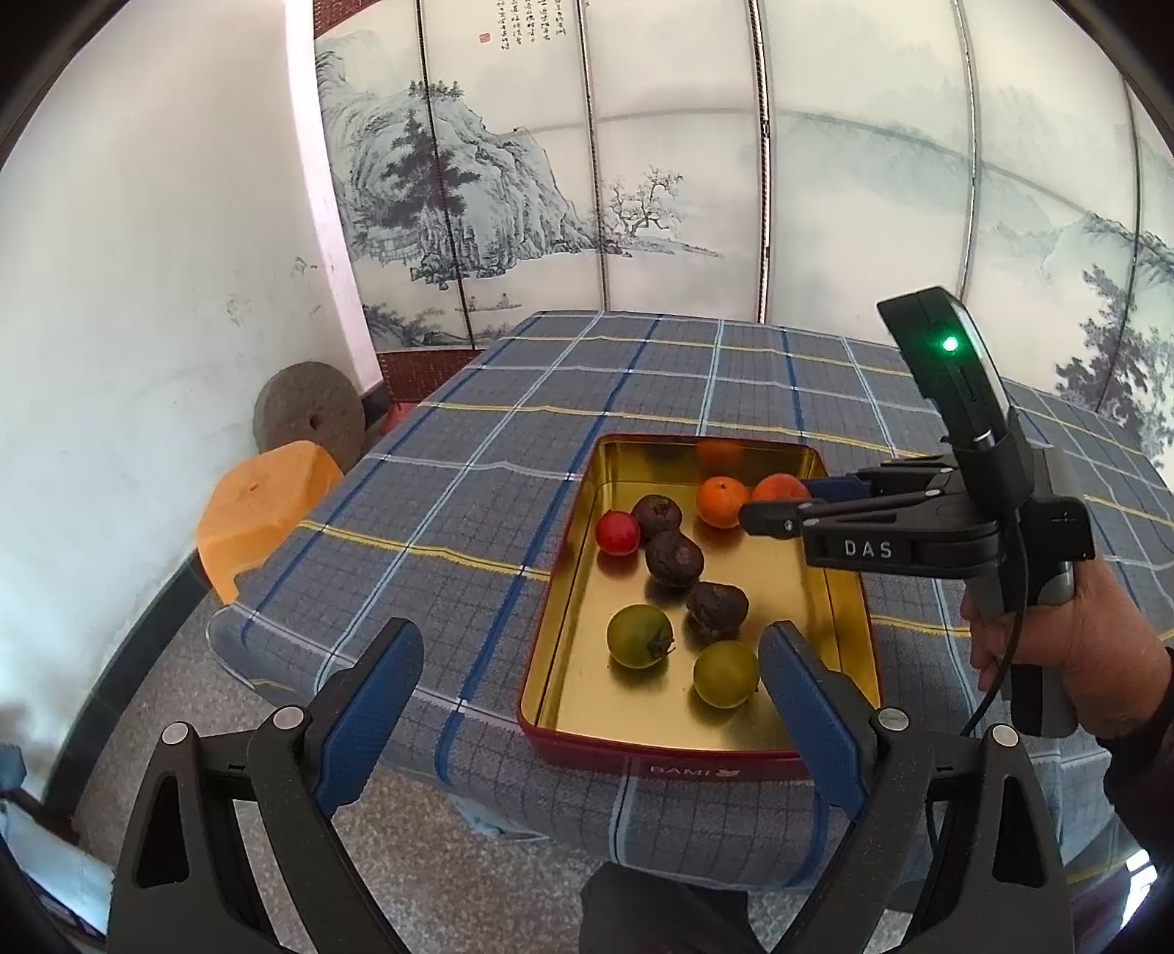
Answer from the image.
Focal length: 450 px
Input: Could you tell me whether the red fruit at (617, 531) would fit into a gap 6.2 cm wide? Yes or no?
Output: yes
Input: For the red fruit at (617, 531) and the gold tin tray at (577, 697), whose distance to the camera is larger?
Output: the red fruit
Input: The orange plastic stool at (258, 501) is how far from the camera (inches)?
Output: About 27.0 in.
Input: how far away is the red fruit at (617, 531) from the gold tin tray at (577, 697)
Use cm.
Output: Looks like 11.4 cm.
